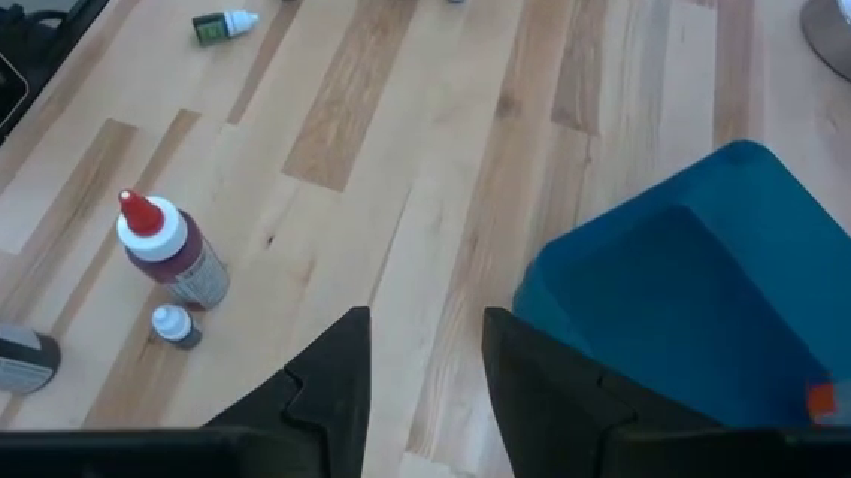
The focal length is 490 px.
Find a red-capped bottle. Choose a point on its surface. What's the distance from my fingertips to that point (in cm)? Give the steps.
Where the fingertips would meet: pixel (427, 324), depth ≈ 10.9 cm
Red-capped bottle: pixel (172, 253), depth ≈ 22.4 cm
Ahead = object depth - fingertip depth = 22.4 - 10.9 = 11.5 cm
Right of the fingertips ≈ -10.7 cm
Down from the fingertips ≈ -1.3 cm
Total distance = √(ahead² + right² + down²) = √(11.5² + (-10.7)² + (-1.3)²) = 15.8 cm
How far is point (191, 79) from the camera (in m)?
0.363
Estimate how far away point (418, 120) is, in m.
0.368
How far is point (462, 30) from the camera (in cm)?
40.6
